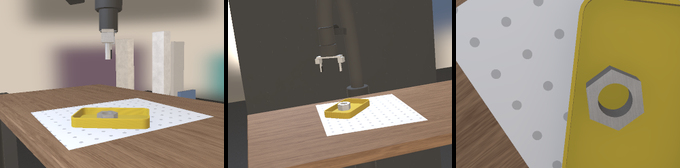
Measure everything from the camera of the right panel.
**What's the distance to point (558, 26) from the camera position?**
approx. 24.3 cm

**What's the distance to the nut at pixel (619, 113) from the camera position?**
approx. 23.6 cm

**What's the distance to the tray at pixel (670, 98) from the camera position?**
approx. 24.6 cm

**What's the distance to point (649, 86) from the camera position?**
approx. 24.5 cm

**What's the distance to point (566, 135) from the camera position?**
approx. 23.8 cm

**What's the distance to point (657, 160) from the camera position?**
approx. 25.6 cm

